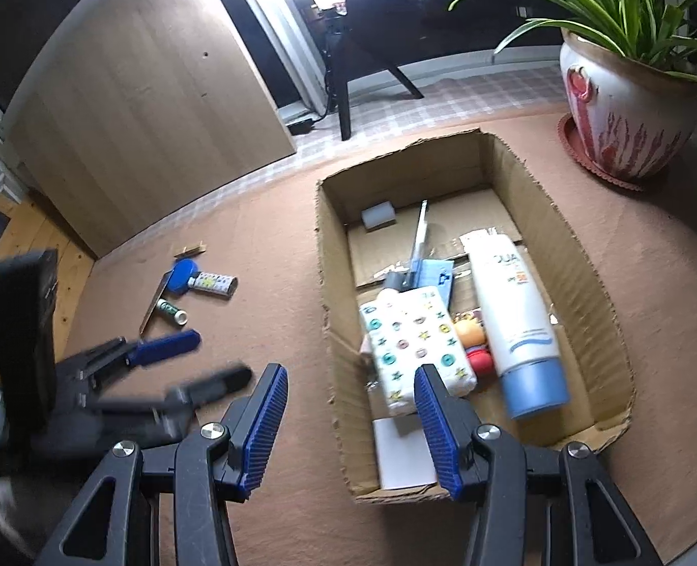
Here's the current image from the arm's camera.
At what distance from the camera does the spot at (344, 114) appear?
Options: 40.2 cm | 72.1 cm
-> 40.2 cm
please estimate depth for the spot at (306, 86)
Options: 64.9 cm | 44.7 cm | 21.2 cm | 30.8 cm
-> 44.7 cm
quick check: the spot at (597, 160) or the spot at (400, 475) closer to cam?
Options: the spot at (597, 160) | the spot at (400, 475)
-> the spot at (400, 475)
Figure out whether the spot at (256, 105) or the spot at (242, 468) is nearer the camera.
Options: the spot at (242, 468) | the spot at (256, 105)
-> the spot at (242, 468)
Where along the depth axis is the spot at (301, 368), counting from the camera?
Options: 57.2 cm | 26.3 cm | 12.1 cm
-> 26.3 cm
